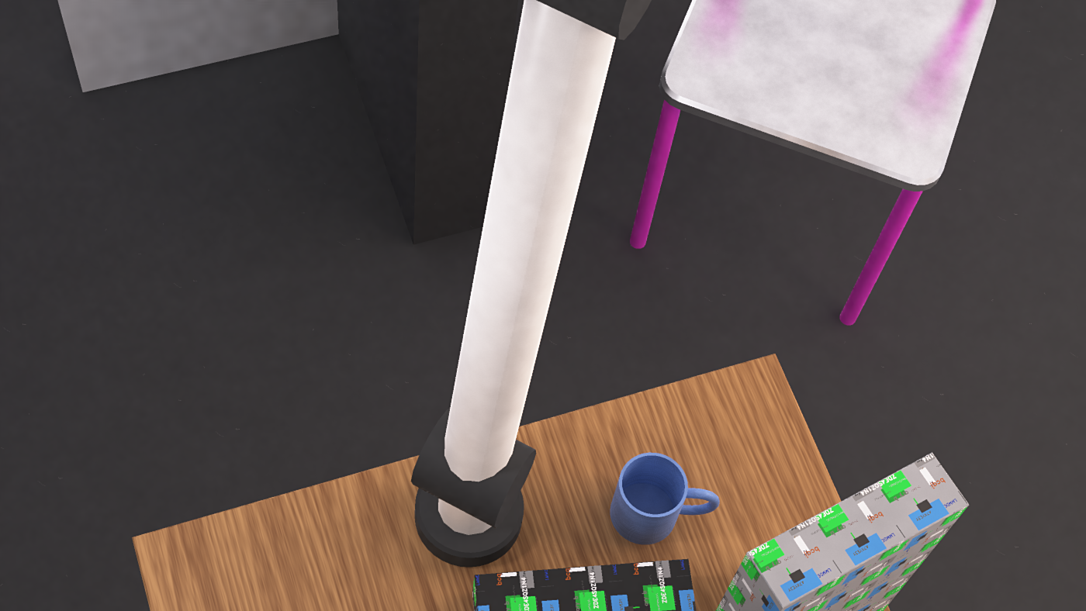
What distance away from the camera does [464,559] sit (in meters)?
1.686

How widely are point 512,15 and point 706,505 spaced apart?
96.6 cm

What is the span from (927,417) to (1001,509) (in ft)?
0.627

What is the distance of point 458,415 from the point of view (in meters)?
1.507

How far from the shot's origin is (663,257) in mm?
2957

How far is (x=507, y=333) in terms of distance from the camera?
137.5cm

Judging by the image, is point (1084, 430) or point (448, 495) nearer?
point (448, 495)

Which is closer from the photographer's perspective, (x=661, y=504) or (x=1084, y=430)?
(x=661, y=504)

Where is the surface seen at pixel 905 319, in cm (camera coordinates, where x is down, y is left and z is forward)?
(2.3, -61.8, 293.7)

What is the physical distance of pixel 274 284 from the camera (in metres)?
2.873

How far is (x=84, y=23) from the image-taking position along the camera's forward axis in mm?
2860

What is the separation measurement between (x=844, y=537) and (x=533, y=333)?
31.5 cm

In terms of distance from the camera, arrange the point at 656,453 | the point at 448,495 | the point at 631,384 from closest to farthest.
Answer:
the point at 448,495 → the point at 656,453 → the point at 631,384

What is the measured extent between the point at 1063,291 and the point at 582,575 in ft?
5.287

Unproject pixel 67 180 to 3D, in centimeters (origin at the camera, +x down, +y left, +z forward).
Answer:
(-21.3, 80.9, 293.6)

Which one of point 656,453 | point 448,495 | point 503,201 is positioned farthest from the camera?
point 656,453

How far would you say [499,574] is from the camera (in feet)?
5.419

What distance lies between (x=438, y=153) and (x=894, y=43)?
722mm

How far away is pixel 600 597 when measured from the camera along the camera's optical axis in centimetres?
164.9

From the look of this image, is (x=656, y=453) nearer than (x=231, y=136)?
Yes

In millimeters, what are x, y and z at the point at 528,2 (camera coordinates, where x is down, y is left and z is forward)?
(-193, 9, 1100)

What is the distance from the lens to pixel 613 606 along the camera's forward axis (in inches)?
64.80

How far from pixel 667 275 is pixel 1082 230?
75.4 cm
